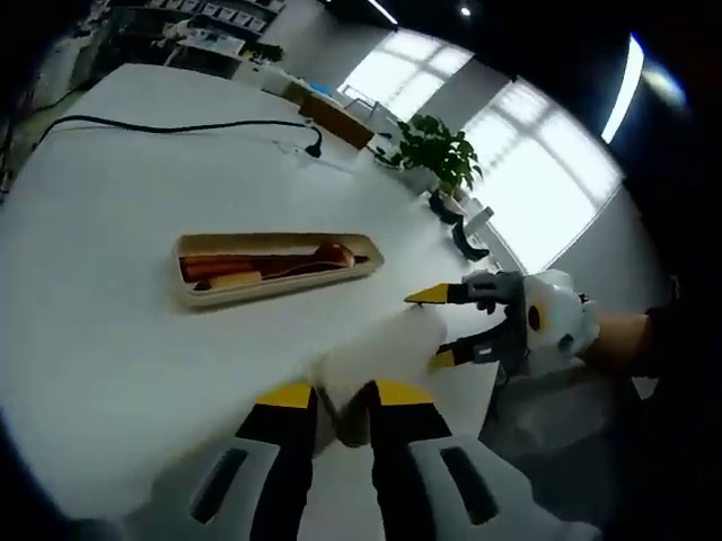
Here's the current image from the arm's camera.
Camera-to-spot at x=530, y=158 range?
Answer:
The camera is 1.8 m from the spot at x=530, y=158.
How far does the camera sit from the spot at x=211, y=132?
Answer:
The depth is 0.3 m.
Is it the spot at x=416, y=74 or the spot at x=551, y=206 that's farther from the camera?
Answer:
The spot at x=416, y=74, by depth.
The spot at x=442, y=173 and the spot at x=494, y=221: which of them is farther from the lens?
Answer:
I'd go with the spot at x=494, y=221.
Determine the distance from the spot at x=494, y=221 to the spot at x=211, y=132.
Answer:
approx 2.5 m
